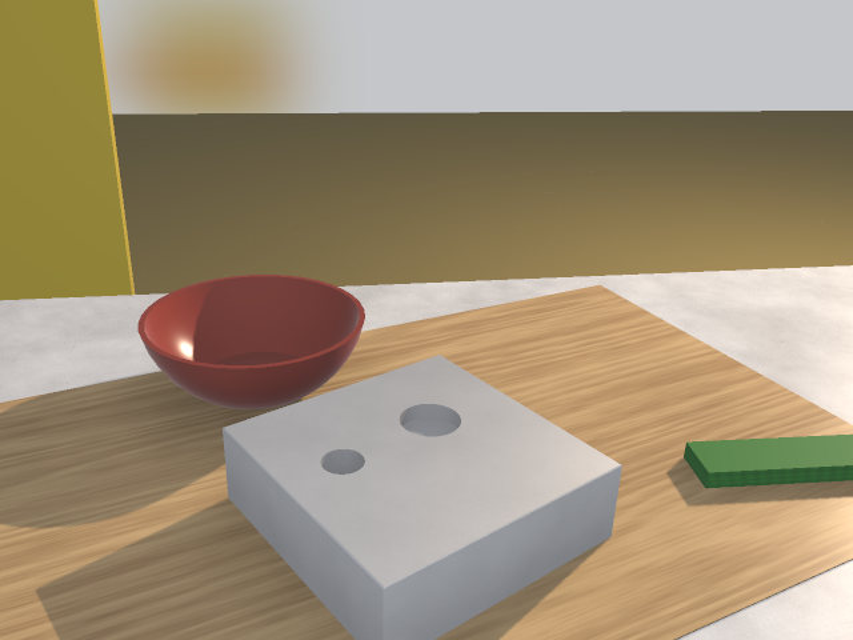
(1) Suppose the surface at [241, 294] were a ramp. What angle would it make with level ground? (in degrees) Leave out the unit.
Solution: 69
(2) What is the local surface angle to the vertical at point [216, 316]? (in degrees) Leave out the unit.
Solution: 32
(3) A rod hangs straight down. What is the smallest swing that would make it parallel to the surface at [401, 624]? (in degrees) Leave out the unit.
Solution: 0
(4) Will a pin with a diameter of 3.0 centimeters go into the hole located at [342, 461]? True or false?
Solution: false
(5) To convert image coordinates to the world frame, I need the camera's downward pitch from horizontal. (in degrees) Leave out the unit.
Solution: 25
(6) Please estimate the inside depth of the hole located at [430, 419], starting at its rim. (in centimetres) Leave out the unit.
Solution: 0.7
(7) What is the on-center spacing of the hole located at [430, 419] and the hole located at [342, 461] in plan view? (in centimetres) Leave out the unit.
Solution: 4.7
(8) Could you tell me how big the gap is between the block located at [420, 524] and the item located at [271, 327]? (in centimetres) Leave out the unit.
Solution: 2.4
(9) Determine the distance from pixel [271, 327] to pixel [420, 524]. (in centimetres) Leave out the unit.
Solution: 22.0
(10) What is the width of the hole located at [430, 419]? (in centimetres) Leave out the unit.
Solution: 2.7
